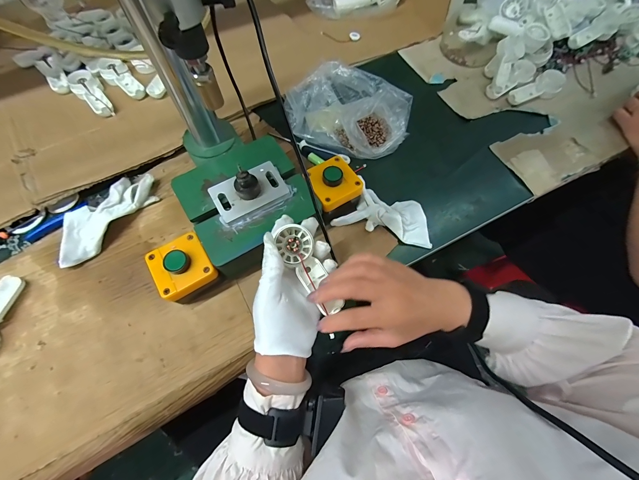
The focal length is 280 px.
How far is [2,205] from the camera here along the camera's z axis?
1.369ft

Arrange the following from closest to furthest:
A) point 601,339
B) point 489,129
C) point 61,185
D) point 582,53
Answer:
1. point 601,339
2. point 61,185
3. point 489,129
4. point 582,53

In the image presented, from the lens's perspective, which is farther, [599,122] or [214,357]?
[599,122]

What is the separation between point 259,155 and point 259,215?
10.0 centimetres

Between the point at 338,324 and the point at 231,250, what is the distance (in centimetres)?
16.8

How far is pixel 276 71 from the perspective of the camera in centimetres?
67.6

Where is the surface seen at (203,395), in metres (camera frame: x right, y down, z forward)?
(-0.154, 0.206, 0.372)

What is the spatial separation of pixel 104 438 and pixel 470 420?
39.9 cm

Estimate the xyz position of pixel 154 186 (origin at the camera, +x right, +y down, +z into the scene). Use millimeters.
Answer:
(-267, -87, 454)

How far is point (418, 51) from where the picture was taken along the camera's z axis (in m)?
0.588

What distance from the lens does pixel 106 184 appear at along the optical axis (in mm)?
461

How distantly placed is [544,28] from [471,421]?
2.295 ft

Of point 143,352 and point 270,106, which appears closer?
point 143,352

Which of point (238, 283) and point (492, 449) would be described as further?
point (238, 283)

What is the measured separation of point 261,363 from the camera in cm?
28.4

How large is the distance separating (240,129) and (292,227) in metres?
0.278

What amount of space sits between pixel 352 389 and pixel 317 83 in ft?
1.611

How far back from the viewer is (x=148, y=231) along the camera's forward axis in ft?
1.386

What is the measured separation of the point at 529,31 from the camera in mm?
539

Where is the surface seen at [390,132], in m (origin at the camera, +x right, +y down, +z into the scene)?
(0.123, -0.186, 0.483)

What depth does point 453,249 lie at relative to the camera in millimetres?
1165

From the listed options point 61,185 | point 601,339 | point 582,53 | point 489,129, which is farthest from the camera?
point 582,53

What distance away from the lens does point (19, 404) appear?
1.093 ft
